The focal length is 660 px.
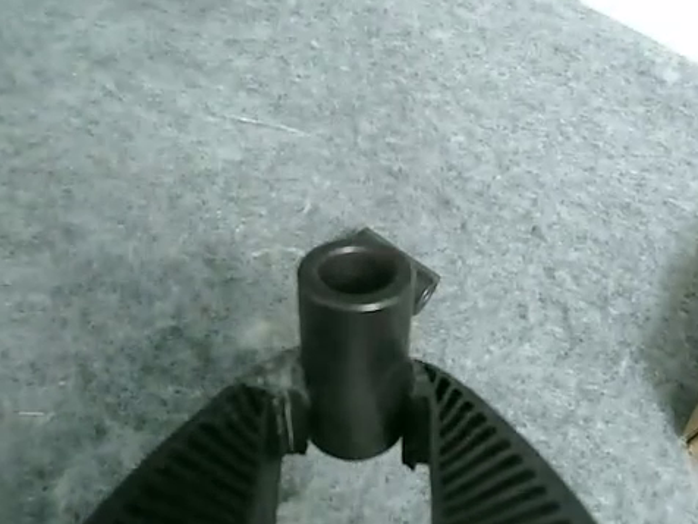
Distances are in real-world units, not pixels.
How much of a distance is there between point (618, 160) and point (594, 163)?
15mm

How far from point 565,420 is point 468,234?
85mm

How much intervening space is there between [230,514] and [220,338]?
0.462ft

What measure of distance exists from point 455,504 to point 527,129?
0.874 feet

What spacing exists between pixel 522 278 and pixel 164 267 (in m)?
0.138

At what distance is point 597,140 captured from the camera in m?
0.331

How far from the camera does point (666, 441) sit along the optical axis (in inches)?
9.13

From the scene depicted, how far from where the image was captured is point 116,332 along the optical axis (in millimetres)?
218

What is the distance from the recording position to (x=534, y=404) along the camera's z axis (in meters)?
0.231

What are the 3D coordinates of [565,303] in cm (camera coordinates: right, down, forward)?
(8.7, 1.7, 26.2)

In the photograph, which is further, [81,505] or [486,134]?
[486,134]

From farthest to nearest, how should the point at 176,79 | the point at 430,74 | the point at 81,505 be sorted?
the point at 430,74 → the point at 176,79 → the point at 81,505

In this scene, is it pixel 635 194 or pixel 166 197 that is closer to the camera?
pixel 166 197

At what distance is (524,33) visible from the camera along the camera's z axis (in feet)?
1.237

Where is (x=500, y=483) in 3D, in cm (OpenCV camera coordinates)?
(2.1, 3.0, 9.1)

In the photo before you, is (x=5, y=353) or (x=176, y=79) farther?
(x=176, y=79)

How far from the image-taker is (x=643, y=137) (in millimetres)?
340

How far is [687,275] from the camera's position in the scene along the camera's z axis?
285mm

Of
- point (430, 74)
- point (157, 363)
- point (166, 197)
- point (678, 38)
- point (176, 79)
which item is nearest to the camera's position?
point (157, 363)

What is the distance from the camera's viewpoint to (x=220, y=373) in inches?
8.53

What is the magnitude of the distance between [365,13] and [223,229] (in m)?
0.172

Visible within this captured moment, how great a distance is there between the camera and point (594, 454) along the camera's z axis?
0.224 m

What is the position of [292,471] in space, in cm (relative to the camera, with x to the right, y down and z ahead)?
(-1.7, 6.3, 20.2)
